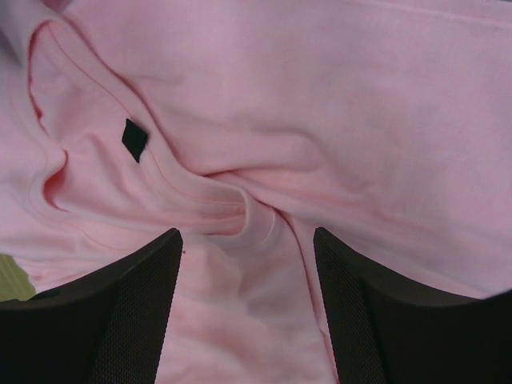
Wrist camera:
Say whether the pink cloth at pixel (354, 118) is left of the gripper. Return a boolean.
False
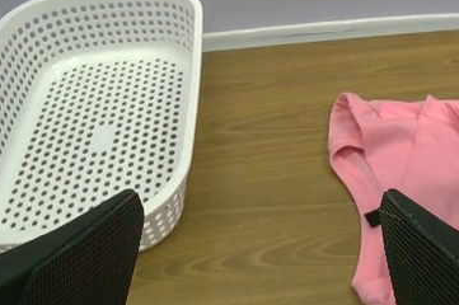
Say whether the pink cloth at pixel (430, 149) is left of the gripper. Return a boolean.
False
